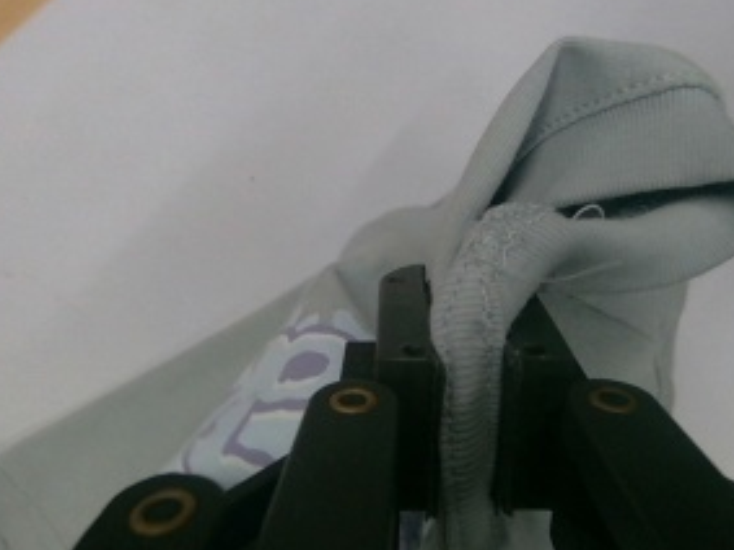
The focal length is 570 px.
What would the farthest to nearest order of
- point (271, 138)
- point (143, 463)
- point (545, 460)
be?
point (271, 138) → point (143, 463) → point (545, 460)

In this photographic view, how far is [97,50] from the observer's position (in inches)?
11.49

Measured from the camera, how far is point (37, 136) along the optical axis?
0.283 metres

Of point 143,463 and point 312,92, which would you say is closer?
point 143,463

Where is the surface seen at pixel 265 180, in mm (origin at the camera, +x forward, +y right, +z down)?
(270, -48, -45)

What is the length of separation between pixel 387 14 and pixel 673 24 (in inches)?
5.61

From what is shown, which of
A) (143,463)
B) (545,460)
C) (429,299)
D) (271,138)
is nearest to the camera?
(545,460)

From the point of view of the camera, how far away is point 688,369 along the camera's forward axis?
23.7 cm

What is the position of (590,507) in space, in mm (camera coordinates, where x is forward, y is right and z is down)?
(60, 25, 25)

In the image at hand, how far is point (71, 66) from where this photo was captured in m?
0.291

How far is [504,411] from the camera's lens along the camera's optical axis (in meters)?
0.082

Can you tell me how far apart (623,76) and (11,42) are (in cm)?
31.0

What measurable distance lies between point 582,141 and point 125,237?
22.1cm

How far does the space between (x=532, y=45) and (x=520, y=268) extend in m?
0.223

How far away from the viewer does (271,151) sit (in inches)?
10.77

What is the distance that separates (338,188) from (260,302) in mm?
64

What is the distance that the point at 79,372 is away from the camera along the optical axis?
256 mm

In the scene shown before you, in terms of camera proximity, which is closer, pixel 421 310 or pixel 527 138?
pixel 421 310

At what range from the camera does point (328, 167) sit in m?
0.270

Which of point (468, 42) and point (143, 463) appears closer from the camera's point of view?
point (143, 463)

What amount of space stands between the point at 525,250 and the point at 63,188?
0.254m

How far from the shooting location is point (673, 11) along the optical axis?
0.275 metres

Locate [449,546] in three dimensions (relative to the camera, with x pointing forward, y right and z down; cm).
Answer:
(8.3, 1.2, 4.1)
